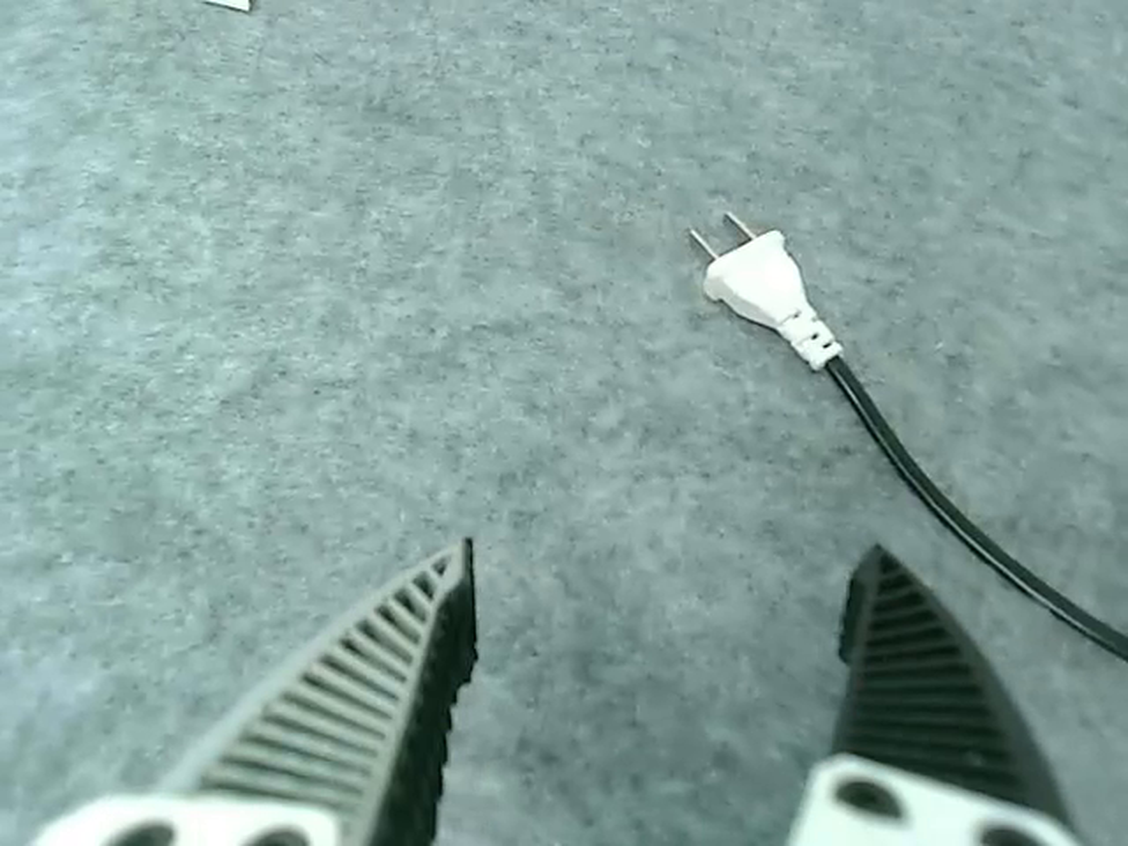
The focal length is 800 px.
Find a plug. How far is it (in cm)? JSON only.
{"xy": [753, 277], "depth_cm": 18.5}
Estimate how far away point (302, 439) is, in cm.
17.2
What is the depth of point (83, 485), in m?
0.165
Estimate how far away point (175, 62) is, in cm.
21.2
